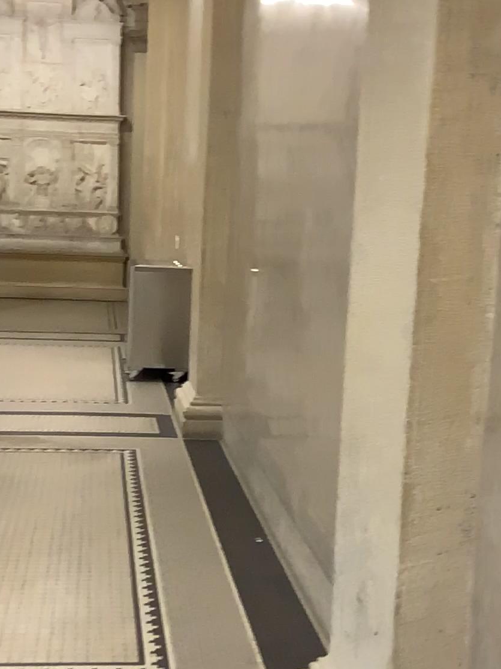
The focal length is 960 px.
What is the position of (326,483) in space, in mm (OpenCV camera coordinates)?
(273, 533, 3461)

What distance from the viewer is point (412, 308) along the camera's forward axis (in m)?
2.12

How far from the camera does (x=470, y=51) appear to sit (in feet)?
6.69

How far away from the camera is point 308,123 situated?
385 centimetres

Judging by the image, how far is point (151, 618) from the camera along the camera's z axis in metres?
3.55

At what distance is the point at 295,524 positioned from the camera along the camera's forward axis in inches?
163

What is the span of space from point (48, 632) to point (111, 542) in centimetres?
95

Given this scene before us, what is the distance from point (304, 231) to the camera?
155 inches

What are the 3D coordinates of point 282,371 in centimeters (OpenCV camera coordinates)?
(15, 17, 445)

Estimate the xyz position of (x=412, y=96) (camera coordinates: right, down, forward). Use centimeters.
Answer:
(35, -52, 212)

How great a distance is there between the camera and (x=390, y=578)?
2191 millimetres

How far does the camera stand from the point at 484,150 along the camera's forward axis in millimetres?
2068

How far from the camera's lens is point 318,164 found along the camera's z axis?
12.2ft
